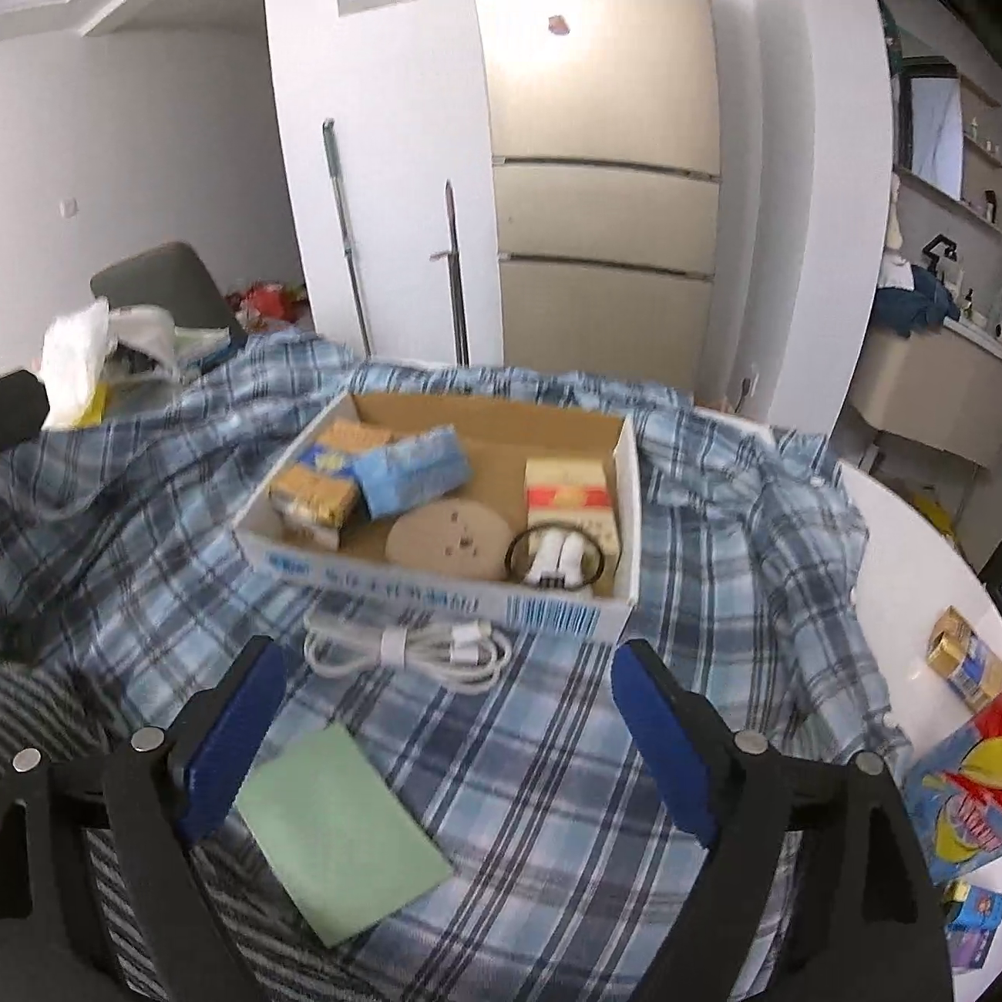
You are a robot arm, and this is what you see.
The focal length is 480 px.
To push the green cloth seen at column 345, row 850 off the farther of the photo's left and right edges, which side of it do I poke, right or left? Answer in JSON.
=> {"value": "left"}
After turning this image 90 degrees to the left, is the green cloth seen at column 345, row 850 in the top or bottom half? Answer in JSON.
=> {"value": "bottom"}
